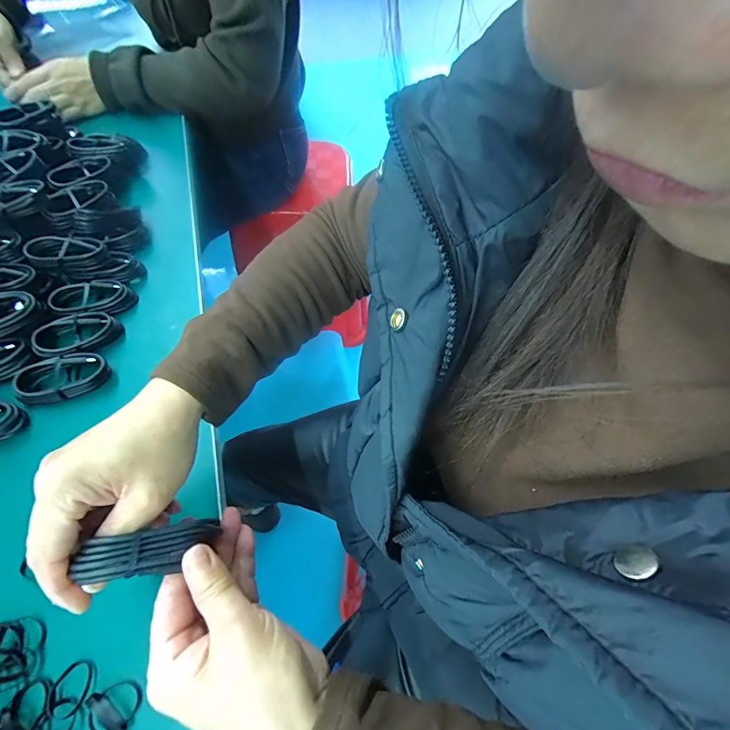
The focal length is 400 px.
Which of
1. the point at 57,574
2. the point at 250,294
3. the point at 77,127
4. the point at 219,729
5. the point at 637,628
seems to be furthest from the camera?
the point at 77,127

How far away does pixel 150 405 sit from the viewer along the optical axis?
233 millimetres

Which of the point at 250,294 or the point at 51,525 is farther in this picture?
the point at 250,294

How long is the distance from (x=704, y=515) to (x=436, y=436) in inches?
4.25

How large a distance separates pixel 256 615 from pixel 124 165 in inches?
20.36

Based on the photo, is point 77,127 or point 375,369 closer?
point 375,369

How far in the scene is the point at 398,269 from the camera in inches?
7.40

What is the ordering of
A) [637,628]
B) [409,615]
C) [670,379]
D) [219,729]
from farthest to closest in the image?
[409,615] → [219,729] → [670,379] → [637,628]

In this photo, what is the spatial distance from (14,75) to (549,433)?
75.8 cm

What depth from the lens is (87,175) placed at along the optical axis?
45.6 centimetres

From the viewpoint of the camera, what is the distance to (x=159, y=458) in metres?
0.224

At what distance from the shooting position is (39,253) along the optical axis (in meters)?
0.397

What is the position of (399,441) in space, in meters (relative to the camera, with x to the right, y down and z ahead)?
(0.016, 0.035, 0.181)

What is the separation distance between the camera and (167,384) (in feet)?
0.791

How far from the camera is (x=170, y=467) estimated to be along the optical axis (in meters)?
0.228

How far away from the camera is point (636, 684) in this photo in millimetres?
77

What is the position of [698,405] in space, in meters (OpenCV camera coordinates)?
(0.105, 0.013, 0.125)

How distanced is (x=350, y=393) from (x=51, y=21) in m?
0.862

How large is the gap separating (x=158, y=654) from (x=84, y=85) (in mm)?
682

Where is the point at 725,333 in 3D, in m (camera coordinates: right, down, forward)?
(0.114, -0.010, 0.126)

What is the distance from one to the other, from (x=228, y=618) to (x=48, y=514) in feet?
0.346

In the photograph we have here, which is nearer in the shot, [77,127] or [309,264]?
[309,264]

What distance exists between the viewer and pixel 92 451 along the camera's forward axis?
212 mm
